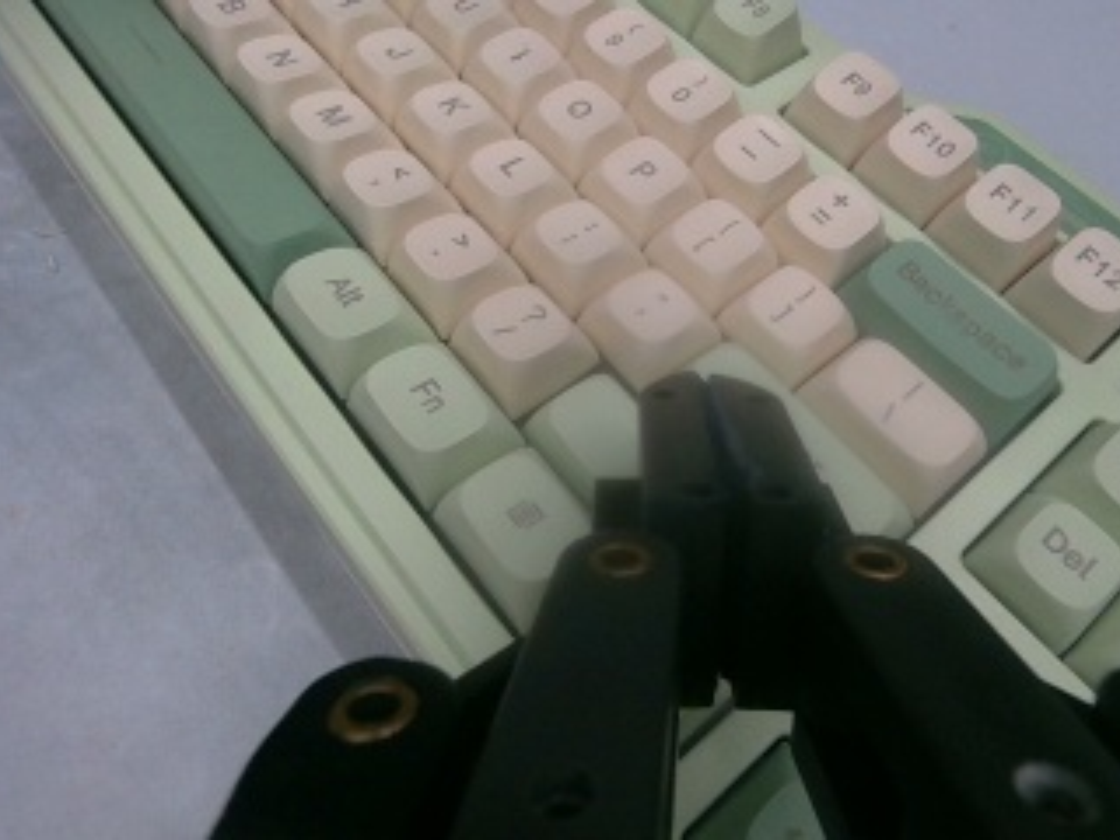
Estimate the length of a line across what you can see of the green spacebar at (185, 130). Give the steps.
True size ≈ 1.7 cm
Edges: (156, 155), (228, 95)
Size in pixels = √((228 - 156)² + (155 - 95)²) = 94 px
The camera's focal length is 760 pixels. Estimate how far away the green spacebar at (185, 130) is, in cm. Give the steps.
Depth = focal length × true size / size in pixels = 760 × 1.7 / 94 = 13.7 cm
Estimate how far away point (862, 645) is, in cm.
6.3
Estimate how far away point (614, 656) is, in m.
0.061
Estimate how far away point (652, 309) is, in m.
0.122
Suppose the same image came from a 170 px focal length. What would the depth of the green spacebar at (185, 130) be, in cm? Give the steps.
Depth = focal length × true size / size in pixels = 170 × 1.7 / 94 = 3.1 cm
